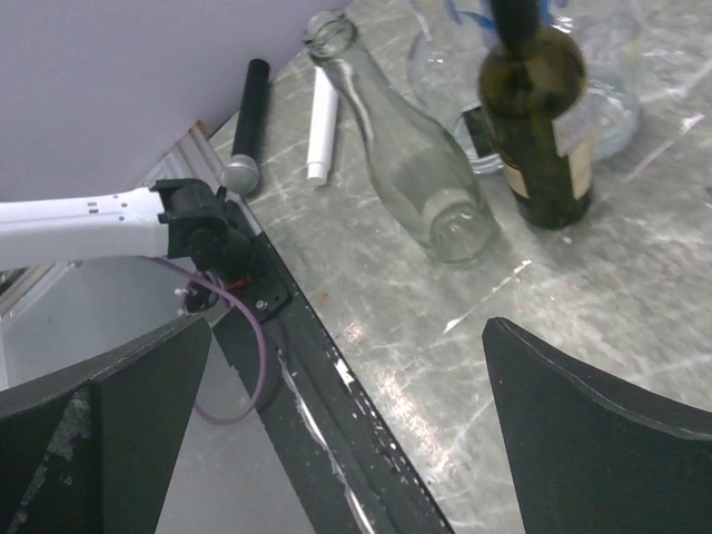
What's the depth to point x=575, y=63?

31.1 centimeters.

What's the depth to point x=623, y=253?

44.1 centimeters.

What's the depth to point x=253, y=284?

61.9 centimeters.

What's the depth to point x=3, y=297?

86.9 centimeters.

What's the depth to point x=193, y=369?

14.0 centimeters.

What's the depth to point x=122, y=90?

70.9 centimeters.

